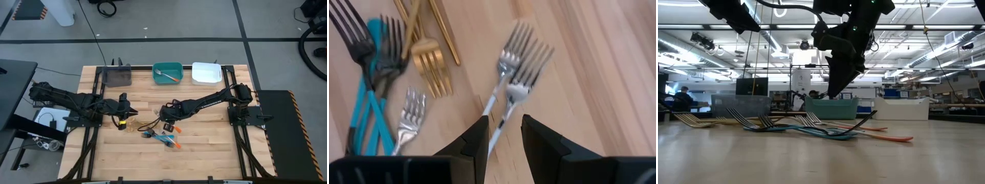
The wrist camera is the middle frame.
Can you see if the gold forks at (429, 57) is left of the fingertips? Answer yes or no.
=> Yes
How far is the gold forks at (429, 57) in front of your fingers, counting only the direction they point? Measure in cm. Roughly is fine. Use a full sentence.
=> The remaining forward travel before the fingers are even with the gold forks at (429, 57) is 6 cm.
